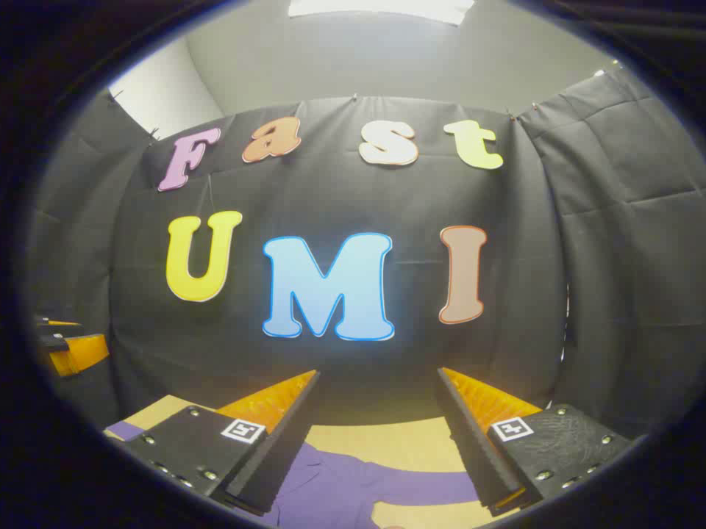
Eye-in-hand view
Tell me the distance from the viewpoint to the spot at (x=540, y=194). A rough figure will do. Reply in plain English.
The estimated depth of the spot at (x=540, y=194) from the camera is 66 centimetres.
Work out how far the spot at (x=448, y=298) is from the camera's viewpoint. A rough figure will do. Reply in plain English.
The range from the camera to the spot at (x=448, y=298) is 64 centimetres.
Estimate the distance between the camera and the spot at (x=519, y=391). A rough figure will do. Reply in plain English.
The spot at (x=519, y=391) is at a depth of 54 centimetres.
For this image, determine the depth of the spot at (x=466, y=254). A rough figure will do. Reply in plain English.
The depth at the spot at (x=466, y=254) is 66 centimetres.
